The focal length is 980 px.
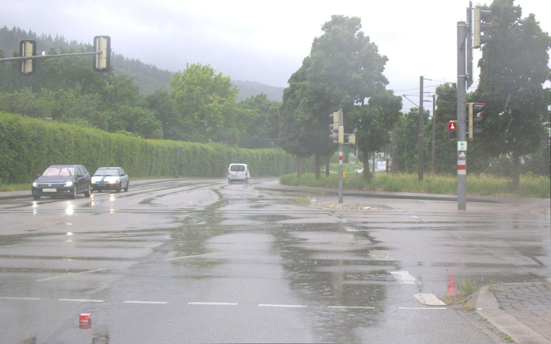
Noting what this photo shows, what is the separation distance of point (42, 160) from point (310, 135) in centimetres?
1733

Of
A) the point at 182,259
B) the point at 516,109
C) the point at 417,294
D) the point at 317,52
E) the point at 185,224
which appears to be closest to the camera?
the point at 417,294

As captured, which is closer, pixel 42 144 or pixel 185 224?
pixel 185 224

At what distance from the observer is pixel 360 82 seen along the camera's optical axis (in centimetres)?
5266

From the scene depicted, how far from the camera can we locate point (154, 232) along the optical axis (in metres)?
20.4

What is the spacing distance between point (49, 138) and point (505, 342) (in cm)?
5149

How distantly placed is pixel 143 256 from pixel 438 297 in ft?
19.8

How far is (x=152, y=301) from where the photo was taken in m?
10.4

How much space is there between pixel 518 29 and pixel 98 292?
37563 millimetres

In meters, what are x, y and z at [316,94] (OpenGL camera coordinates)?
(2.32, 3.95, -52.86)

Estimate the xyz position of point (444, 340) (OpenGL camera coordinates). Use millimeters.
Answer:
(1417, -1422, -8155)

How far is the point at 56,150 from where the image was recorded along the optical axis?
2327 inches

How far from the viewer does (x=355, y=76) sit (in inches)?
2074

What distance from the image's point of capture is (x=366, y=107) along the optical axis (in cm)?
5254

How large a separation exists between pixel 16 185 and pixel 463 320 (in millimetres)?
41501

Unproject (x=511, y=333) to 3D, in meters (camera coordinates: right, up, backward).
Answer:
(2.06, -1.42, -8.54)

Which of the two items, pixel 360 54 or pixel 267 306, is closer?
pixel 267 306

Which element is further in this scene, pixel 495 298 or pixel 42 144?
pixel 42 144

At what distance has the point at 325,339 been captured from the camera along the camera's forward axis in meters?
8.29

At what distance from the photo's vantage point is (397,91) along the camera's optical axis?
55176 mm

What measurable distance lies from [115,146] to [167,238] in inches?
2423

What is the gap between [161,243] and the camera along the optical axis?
17.4 m

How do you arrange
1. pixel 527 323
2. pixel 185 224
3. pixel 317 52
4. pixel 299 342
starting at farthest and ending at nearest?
pixel 317 52 > pixel 185 224 > pixel 527 323 > pixel 299 342
